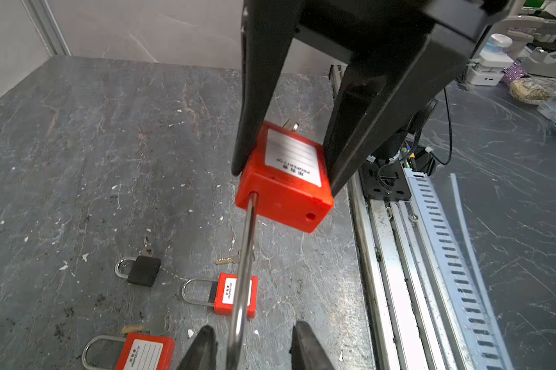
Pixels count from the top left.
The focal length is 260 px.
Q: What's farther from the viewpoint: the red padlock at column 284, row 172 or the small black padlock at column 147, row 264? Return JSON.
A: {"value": "small black padlock"}
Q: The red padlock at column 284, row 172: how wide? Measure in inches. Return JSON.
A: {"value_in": 1.5}
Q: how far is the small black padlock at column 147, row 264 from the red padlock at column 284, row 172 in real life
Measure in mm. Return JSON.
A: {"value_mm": 270}
